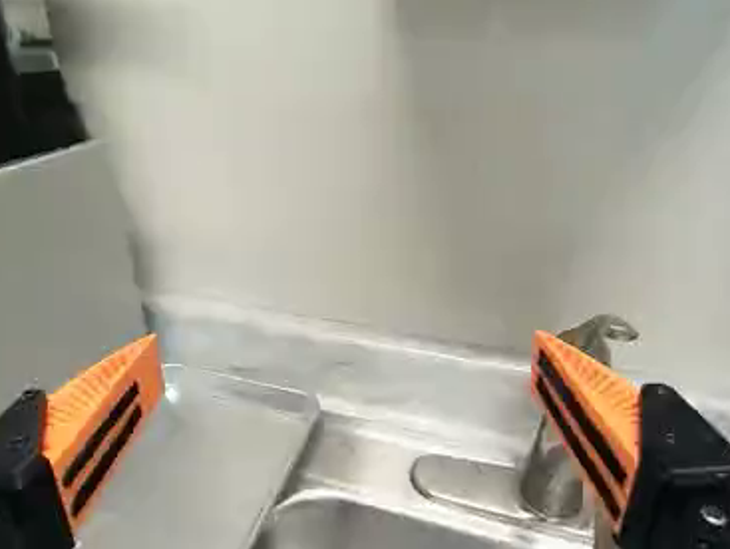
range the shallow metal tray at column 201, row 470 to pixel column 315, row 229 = 0.284 metres
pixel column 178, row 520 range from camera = 0.461 metres
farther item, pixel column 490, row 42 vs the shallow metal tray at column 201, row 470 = The shallow metal tray at column 201, row 470
